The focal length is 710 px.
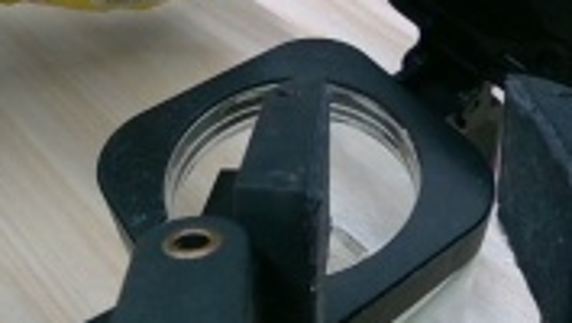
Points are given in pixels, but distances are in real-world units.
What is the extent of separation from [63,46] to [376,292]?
9.04 inches

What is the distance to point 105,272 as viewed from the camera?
9.57 inches

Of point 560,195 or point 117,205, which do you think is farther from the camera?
point 117,205

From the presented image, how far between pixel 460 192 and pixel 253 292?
92mm

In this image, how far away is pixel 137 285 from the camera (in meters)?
0.067

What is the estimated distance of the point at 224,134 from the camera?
0.606ft

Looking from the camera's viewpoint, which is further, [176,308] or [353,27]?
[353,27]

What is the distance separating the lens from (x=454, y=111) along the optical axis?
165 millimetres

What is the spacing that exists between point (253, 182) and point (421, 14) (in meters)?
0.104

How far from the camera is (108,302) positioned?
0.775ft

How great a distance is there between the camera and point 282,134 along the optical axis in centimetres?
8.6

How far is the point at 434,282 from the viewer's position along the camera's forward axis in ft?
0.489

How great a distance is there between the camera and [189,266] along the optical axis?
0.069m

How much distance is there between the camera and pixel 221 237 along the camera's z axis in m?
0.073

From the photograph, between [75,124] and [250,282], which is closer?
[250,282]

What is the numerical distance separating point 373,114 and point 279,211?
0.100m

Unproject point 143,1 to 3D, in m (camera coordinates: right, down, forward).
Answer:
(-0.055, -0.063, 0.277)

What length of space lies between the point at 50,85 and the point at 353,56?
170 millimetres

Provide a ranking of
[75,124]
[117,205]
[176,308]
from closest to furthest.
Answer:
[176,308]
[117,205]
[75,124]

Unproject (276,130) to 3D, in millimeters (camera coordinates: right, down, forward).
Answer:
(-1, -4, 87)

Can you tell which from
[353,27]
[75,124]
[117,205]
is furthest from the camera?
[353,27]

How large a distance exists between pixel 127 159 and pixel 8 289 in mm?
103

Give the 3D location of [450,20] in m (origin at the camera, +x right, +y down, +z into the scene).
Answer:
(0.039, -0.033, 0.161)
